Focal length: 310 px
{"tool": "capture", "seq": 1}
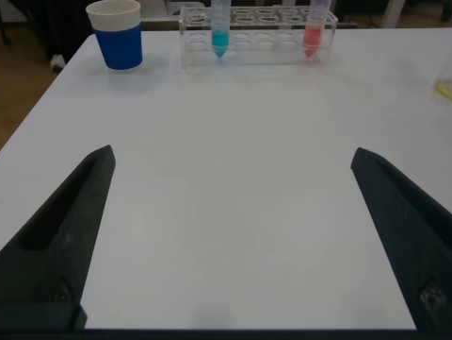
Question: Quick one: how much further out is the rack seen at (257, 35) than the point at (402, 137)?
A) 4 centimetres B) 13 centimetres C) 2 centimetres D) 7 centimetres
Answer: B

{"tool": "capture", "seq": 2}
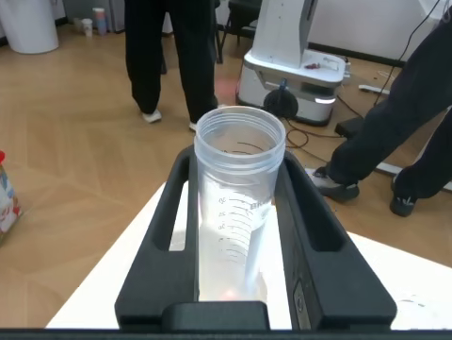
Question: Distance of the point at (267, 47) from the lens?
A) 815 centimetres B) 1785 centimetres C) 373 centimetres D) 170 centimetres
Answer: D

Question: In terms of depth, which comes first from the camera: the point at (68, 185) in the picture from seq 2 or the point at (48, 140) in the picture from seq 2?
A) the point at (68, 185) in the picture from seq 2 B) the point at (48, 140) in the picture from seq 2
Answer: A

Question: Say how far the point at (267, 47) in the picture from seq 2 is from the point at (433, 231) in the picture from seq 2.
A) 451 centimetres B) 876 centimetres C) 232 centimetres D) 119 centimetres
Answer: D

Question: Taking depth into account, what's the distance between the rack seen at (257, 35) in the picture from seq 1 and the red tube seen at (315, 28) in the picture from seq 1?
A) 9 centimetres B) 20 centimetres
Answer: A

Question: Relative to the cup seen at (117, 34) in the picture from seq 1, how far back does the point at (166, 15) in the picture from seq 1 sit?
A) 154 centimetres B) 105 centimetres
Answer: A

